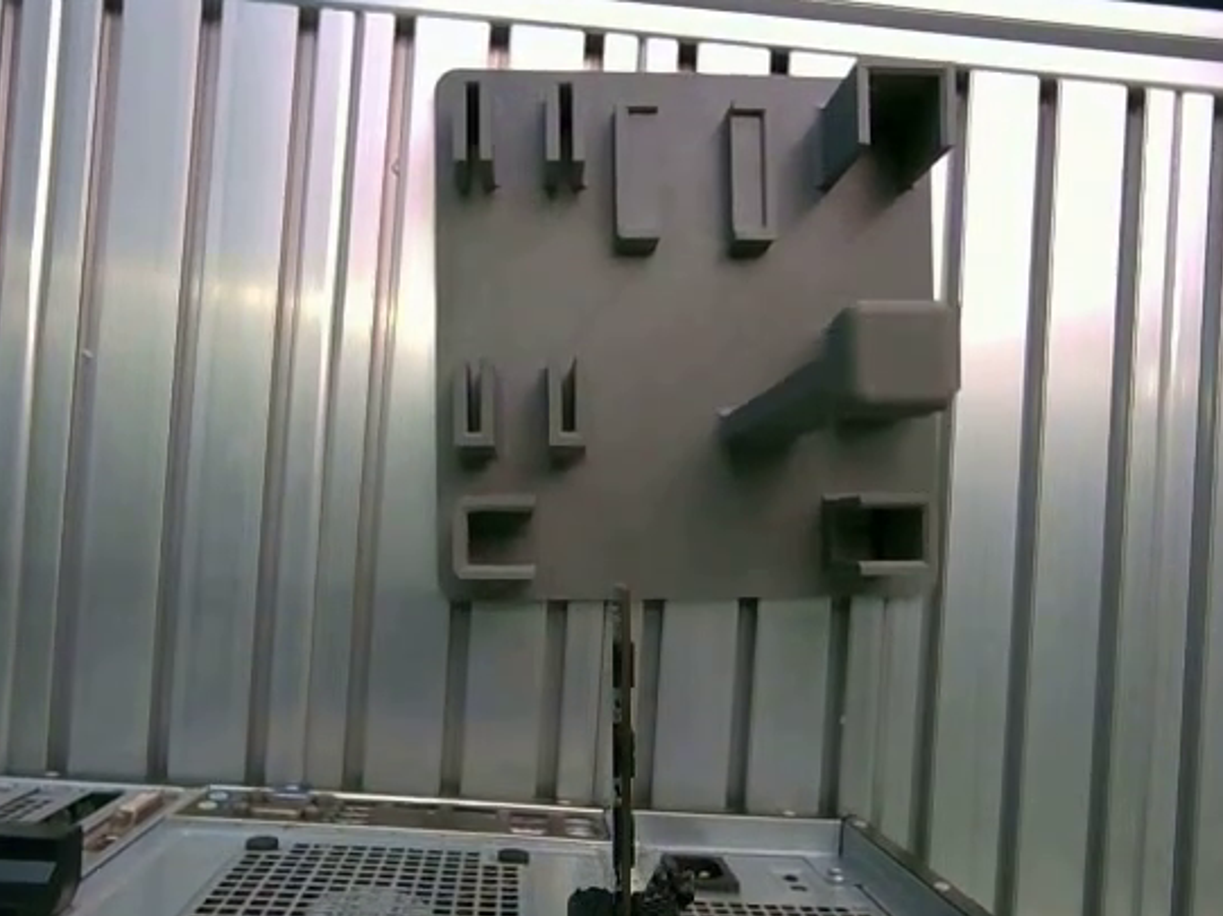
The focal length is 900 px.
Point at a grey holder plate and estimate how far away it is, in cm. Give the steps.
Location: (654, 238)
Edges: (694, 75), (699, 597)
Size in pixels = √((699 − 694)² + (597 − 75)²) = 522 px
True size ≈ 21.4 cm
Depth = focal length × true size ÷ size in pixels = 900 × 21.4 ÷ 522 = 36.9 cm
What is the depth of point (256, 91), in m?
0.363
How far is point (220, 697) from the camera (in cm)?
36.0
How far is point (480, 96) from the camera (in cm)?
34.1
